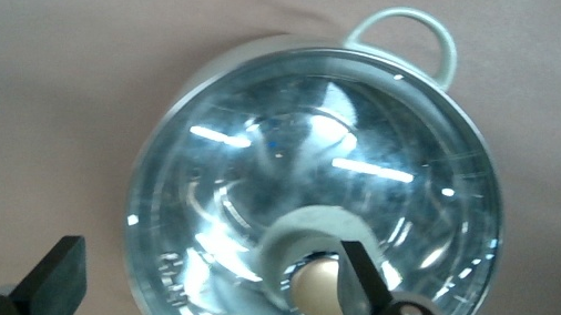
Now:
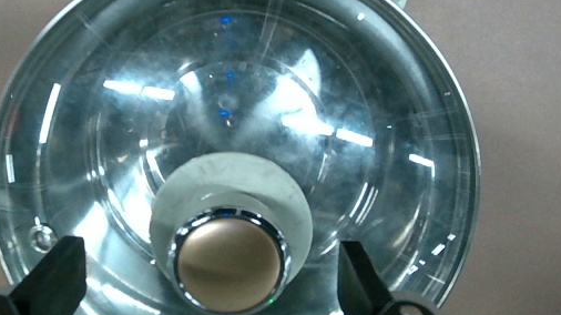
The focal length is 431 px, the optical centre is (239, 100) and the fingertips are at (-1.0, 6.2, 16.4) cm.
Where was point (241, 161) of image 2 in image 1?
[330, 212]
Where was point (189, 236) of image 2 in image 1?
[297, 272]
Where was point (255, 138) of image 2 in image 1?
[310, 175]
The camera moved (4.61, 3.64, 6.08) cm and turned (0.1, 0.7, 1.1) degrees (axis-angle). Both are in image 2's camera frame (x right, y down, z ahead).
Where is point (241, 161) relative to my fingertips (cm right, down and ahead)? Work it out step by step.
Same point in image 1: (330, 212)
Lens distortion: small
Without the rotation = (330, 212) rotated by (-0.1, -0.7, -1.1) degrees = (327, 211)
Disparity in x = 327 - 241 = 86 px
Pixels from centre = 327 - 239 = 88 px
Depth = (focal length · move right - pixels from centre · move ahead) / disparity = (431 · 4.61 - 88 · 6.08) / 86 = (1986.91 - 535.04) / 86 = 1451.87 / 86 = 16.9 cm
Right of the camera = (x - centre x) · depth / focal length = (241 - 239) · 16.9 / 431 = 0.1 cm
Down from the camera = (y - centre y) · depth / focal length = (161 - 100) · 16.9 / 431 = 2.4 cm
Offset = (right, down, depth) - fingertips = (0.1, 2.4, 16.9) - (-1.0, 6.2, 16.4) = (1.1, -3.8, 0.5) cm
Between the fingers? no
